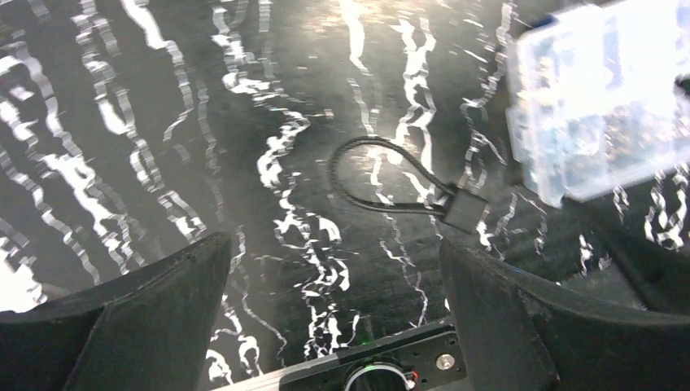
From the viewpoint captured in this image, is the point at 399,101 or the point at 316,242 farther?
the point at 316,242

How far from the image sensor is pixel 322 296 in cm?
34.0

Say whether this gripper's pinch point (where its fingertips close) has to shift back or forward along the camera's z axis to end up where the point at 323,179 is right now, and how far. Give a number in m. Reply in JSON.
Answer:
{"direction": "forward", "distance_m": 0.151}

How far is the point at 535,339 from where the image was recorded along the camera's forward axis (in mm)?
77

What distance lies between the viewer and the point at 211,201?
30.0 centimetres

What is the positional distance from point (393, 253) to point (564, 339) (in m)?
0.264

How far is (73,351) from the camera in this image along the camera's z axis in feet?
0.203

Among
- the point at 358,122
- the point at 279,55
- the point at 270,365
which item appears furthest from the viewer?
the point at 270,365

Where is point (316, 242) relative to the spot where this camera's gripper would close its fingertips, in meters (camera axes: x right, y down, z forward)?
(-0.018, 0.022, 0.171)

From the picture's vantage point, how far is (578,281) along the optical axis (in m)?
0.357

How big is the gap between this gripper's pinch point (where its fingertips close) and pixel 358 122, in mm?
160

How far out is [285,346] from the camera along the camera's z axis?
0.358 metres

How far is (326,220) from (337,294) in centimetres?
7.9

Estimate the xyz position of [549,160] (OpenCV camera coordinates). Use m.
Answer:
(0.186, -0.033, 0.308)

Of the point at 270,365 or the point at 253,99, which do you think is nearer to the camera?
the point at 253,99

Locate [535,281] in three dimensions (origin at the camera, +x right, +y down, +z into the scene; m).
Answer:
(0.053, 0.022, 0.093)

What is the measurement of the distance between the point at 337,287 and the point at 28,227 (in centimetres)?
27.3

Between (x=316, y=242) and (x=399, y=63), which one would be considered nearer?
(x=399, y=63)

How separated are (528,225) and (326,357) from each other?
240 mm

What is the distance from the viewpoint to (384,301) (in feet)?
1.140

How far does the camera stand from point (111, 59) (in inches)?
10.14

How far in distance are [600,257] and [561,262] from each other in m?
0.042

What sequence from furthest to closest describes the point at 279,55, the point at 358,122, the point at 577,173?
1. the point at 577,173
2. the point at 358,122
3. the point at 279,55

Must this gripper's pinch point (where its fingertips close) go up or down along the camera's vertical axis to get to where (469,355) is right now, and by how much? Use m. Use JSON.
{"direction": "down", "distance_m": 0.033}

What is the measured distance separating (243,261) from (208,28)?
0.193 metres

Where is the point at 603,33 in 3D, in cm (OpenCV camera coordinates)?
(21.1, -13.1, 27.7)

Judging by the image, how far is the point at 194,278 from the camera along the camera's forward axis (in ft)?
0.370
